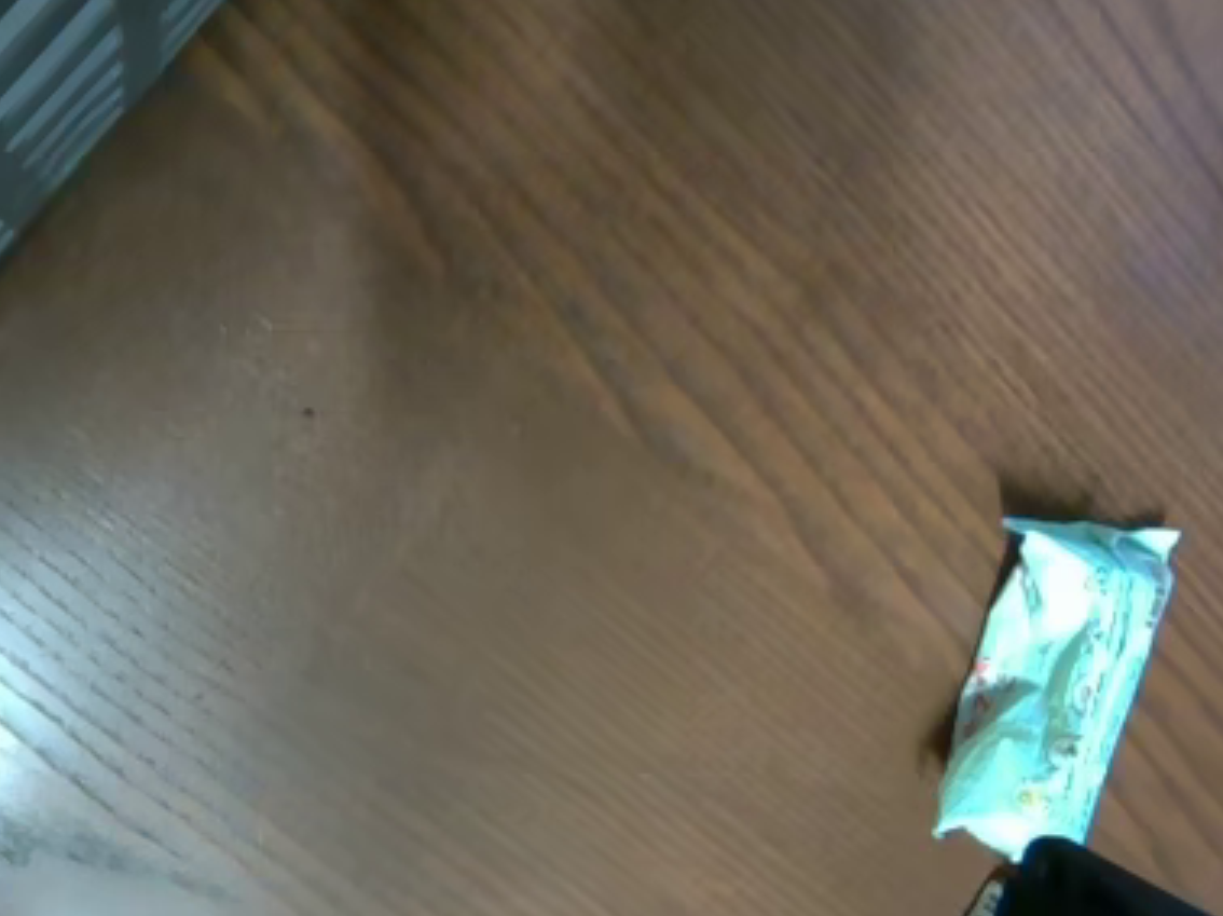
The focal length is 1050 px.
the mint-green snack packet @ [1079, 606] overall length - 11.0 cm
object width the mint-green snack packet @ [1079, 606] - 5.0 cm
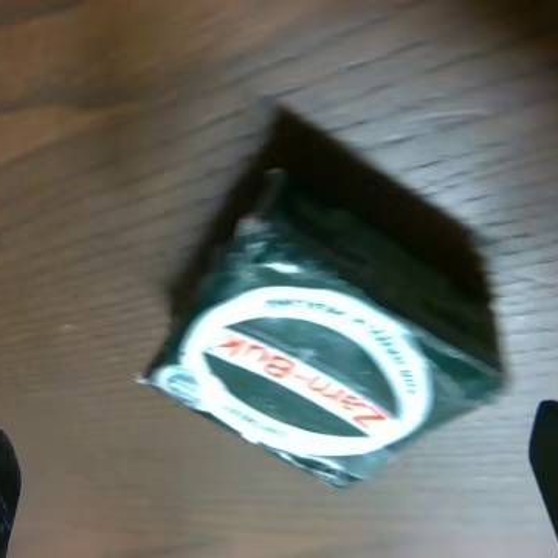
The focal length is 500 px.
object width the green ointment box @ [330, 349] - 6.0 cm
